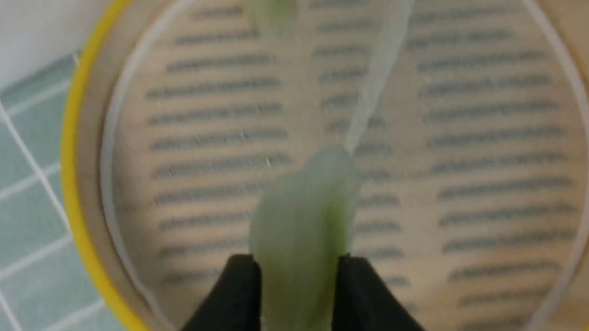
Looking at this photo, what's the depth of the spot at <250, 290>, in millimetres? roughly 100 millimetres
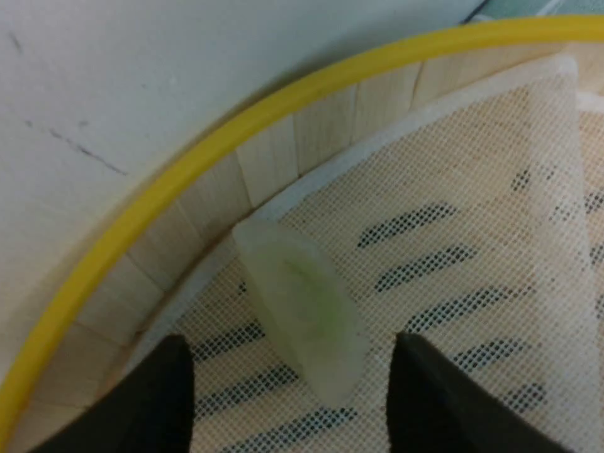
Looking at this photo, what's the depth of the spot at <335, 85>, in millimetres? roughly 141 millimetres
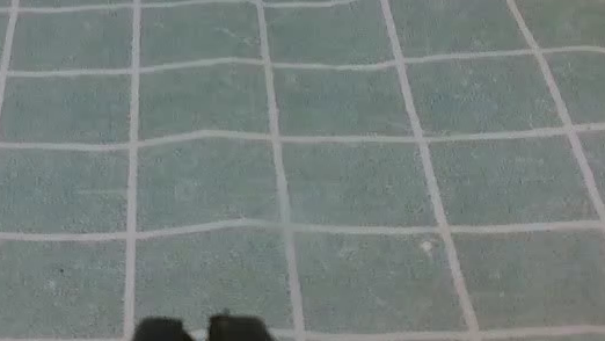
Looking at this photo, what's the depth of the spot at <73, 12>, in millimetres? roughly 370 millimetres
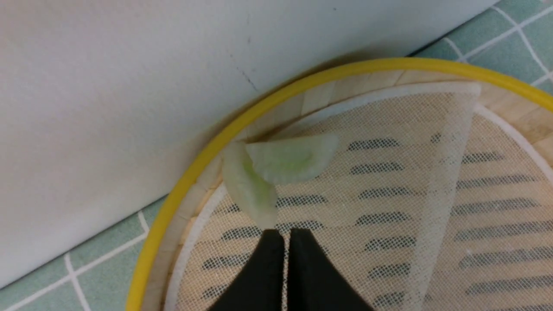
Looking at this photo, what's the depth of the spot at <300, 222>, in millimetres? roughly 204 millimetres
